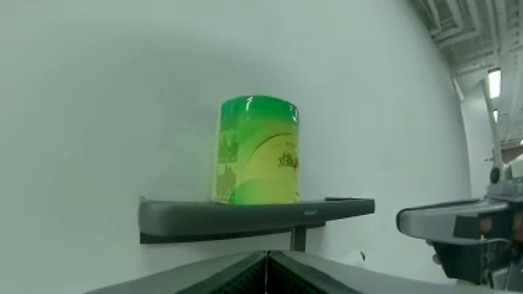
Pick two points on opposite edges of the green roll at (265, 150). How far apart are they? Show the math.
Actual size ~ 7.6 cm
Edge pixels: (218, 150), (297, 150)
Size in the image = 297 - 218 = 79 px
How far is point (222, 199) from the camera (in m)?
0.186
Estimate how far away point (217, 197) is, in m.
0.193
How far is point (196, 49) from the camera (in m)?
0.253
